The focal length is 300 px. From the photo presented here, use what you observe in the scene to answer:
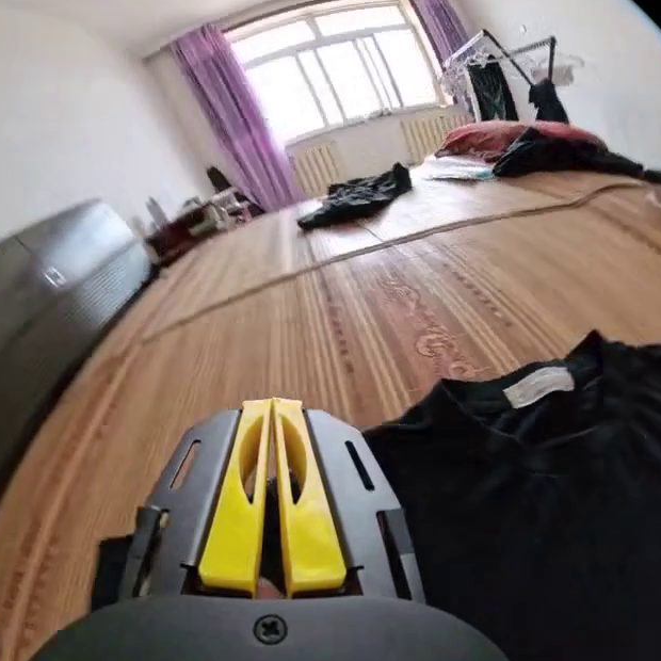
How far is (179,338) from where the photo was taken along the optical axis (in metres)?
0.634

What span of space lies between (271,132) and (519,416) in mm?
4319

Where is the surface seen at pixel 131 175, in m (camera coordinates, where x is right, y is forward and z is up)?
(-1.579, 2.090, 1.435)

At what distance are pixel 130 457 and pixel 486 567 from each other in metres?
0.461

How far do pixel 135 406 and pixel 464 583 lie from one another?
55.6 cm

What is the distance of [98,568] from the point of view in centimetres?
20.0

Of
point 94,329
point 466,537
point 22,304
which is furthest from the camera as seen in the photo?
point 94,329

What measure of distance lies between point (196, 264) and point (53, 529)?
1.155 m

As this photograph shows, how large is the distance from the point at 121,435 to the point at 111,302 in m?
1.223

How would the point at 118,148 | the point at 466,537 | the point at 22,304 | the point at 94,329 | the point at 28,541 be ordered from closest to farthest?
the point at 466,537
the point at 28,541
the point at 22,304
the point at 94,329
the point at 118,148

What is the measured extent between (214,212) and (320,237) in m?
1.445

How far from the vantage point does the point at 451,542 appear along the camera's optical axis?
17.8cm

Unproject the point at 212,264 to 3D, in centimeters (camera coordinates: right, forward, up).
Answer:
(-44.0, 110.7, 26.8)

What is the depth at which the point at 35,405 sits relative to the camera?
704 millimetres

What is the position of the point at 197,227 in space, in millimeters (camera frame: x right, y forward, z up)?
(-874, 1932, 749)

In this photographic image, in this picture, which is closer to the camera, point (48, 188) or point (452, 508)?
point (452, 508)

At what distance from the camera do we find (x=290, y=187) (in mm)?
3919

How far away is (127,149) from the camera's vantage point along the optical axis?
2.138m

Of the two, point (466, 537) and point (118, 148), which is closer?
point (466, 537)

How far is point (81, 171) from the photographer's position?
149.0cm

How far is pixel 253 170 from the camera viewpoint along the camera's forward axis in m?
3.708

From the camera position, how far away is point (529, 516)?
0.578 feet

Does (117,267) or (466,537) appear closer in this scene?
(466,537)
